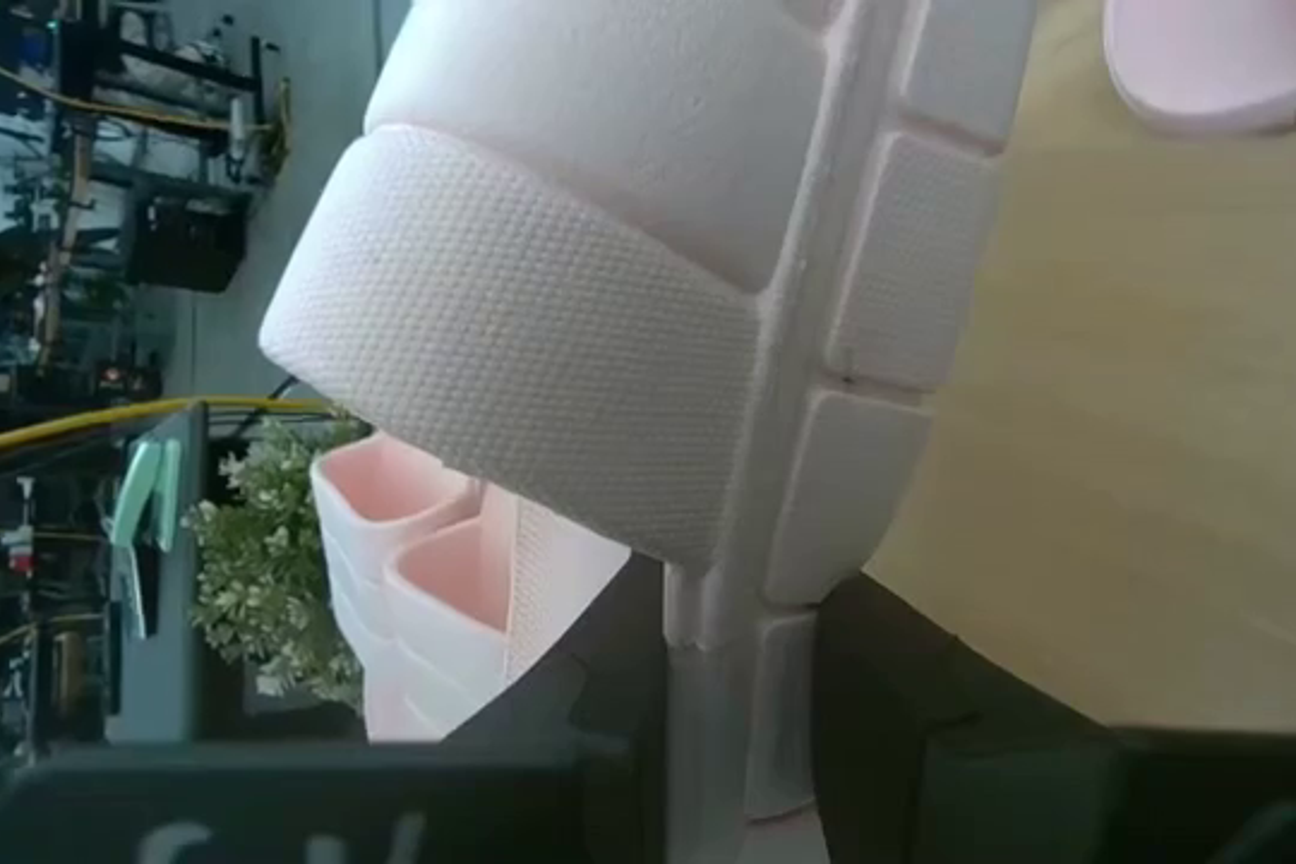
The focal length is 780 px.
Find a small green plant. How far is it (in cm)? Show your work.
Location: (265, 620)
Endpoints: (271, 692), (279, 423)
Span in pixels = sqrt((279 - 271)^2 + (692 - 423)^2) = 269 px
Actual span ≈ 15.5 cm
Depth = focal length * actual span / span in pixels = 780 * 15.5 / 269 = 44.9 cm
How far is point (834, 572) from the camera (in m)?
0.09
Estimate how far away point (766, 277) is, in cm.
8.0
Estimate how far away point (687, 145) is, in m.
0.07
